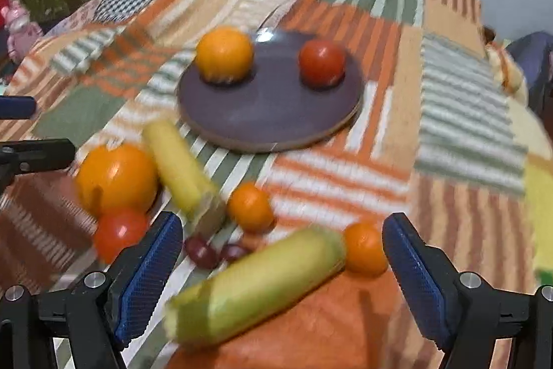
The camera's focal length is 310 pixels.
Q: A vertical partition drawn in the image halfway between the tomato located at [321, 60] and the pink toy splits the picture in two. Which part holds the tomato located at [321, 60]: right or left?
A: right
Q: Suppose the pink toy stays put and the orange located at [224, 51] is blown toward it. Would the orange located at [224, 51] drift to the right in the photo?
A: no
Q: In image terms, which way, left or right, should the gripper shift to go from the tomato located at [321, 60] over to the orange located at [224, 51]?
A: left
